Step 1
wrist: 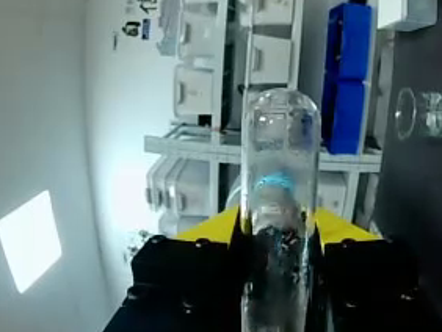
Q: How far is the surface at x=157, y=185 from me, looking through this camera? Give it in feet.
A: approximately 6.9 feet
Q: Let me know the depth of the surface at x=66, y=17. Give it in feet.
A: approximately 7.1 feet
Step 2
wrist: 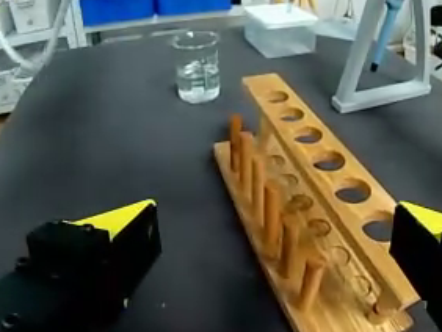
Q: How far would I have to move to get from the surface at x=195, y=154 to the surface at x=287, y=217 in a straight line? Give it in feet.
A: approximately 0.6 feet
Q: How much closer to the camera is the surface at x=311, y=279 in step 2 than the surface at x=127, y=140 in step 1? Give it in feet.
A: 8.2 feet
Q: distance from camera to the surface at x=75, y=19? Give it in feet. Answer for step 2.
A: approximately 5.2 feet
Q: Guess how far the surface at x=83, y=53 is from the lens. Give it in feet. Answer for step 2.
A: approximately 2.1 feet
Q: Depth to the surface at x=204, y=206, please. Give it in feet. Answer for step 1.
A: approximately 7.0 feet
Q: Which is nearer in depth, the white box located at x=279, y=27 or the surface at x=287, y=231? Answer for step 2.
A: the surface at x=287, y=231
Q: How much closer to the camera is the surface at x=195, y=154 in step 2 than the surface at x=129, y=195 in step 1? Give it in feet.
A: 8.2 feet
